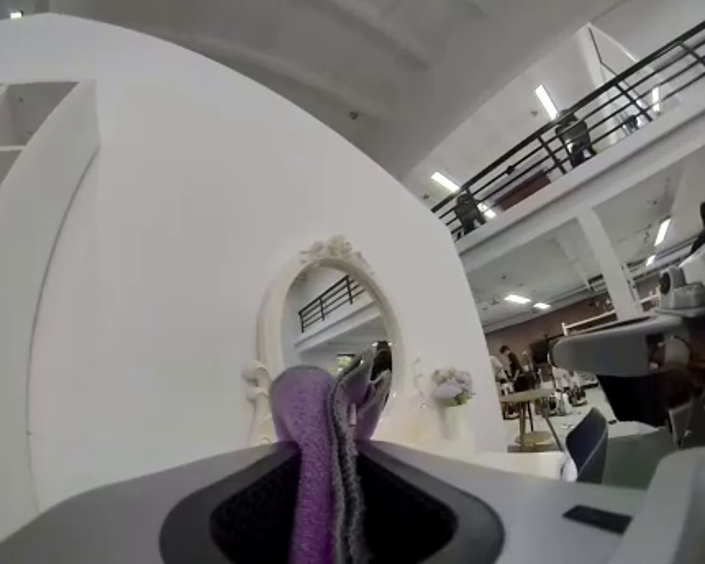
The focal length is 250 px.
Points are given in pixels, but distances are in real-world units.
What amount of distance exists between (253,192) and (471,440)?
1.245m

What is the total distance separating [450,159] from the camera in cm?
485.7

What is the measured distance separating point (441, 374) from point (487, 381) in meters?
0.520

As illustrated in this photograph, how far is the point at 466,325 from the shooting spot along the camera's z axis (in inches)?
52.03

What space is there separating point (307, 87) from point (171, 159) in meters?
4.293

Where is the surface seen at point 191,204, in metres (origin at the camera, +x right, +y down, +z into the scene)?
(-0.494, -0.258, 0.671)

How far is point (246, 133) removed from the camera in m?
0.963

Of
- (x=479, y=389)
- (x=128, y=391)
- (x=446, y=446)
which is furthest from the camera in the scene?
(x=479, y=389)

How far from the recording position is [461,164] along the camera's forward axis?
493.6 centimetres

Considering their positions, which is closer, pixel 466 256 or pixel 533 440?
pixel 533 440

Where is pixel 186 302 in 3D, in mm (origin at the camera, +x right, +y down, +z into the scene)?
(-425, 44, 549)

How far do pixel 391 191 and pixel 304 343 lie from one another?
1.108 m

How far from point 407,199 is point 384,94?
377.6cm

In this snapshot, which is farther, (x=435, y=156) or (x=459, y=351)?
(x=435, y=156)

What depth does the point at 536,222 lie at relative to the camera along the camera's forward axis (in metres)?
2.846

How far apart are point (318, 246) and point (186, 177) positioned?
511 millimetres

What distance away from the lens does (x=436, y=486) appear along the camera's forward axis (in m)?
0.060

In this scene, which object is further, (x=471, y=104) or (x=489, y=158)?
(x=489, y=158)

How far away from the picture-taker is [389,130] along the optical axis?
454.9 centimetres

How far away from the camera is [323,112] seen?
4200 mm

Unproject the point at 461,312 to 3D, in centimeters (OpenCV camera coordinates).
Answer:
(61.8, 16.1, 134.6)

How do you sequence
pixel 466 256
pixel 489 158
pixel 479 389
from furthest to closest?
pixel 489 158, pixel 466 256, pixel 479 389

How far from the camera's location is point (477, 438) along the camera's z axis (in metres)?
0.997
